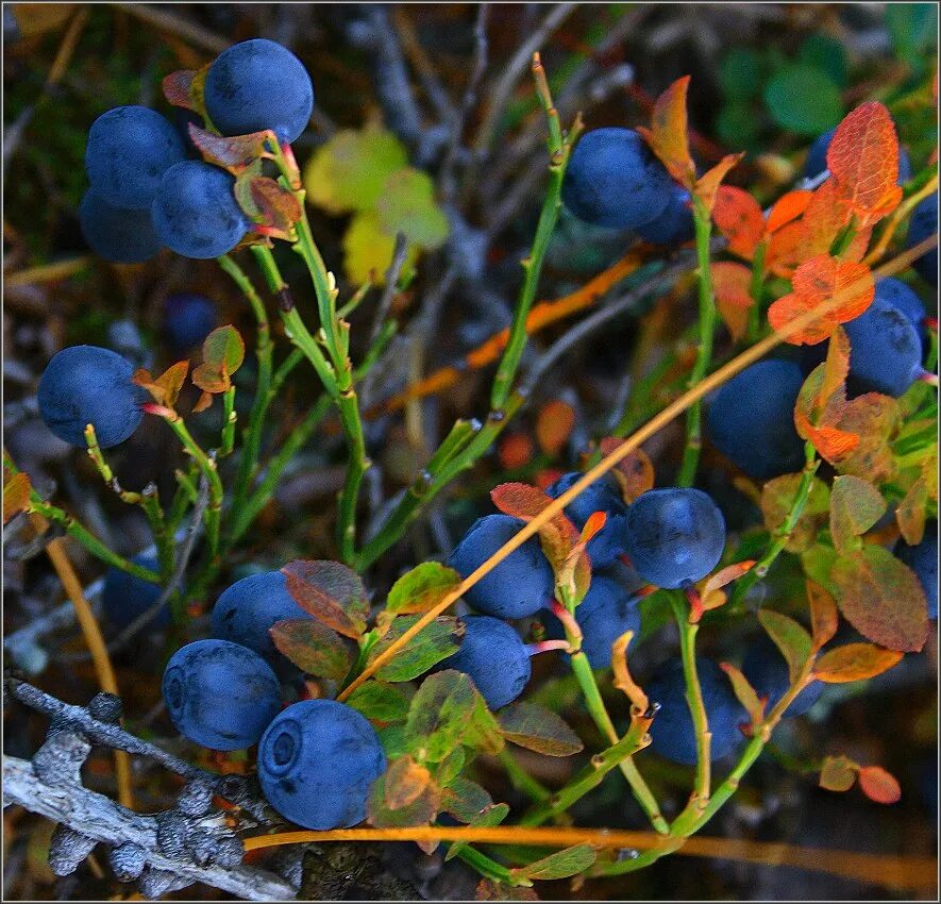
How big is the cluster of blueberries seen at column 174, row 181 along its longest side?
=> 20 mm.
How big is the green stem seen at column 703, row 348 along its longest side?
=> 23 mm.
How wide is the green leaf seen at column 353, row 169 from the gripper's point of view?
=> 8 mm.
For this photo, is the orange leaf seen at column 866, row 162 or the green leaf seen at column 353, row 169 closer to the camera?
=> The orange leaf.
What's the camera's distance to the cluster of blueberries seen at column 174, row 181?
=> 109 mm.
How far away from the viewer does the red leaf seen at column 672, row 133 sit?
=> 121 mm.
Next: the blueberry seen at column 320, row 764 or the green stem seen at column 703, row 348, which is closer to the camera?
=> The blueberry.
